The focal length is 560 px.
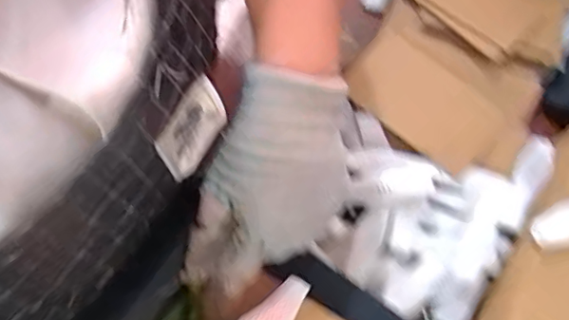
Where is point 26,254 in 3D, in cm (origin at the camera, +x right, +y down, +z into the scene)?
(-10.5, 3.8, 22.6)

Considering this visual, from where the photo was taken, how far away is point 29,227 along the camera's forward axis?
22.3 cm

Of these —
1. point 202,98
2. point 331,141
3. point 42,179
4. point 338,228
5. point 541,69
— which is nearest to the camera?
point 42,179

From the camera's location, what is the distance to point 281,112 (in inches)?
11.79

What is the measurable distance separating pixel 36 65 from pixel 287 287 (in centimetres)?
19.9

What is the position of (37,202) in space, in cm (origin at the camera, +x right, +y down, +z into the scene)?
(-9.8, 1.7, 22.2)

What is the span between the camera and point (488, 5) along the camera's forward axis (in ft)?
1.778

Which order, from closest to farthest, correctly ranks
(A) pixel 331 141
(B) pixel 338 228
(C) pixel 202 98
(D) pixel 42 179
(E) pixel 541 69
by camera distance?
(D) pixel 42 179 < (C) pixel 202 98 < (A) pixel 331 141 < (B) pixel 338 228 < (E) pixel 541 69

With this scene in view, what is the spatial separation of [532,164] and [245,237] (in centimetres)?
30.3

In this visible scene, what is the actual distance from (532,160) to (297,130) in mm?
279

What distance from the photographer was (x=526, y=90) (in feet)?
1.662

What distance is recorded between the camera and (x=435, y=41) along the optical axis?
533mm

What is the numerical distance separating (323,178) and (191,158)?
74 mm

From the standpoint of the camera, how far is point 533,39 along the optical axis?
52.7 cm

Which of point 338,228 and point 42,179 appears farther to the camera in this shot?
point 338,228

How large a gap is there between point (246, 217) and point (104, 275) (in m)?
0.078

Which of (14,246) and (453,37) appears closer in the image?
(14,246)

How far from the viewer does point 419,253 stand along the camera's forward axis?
486mm

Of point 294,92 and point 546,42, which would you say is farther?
point 546,42

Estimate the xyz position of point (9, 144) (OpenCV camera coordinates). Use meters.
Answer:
(-0.104, -0.006, 0.212)

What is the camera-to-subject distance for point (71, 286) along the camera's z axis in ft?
0.833

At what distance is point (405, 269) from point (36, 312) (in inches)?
12.18

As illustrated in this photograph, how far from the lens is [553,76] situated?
1.703 ft
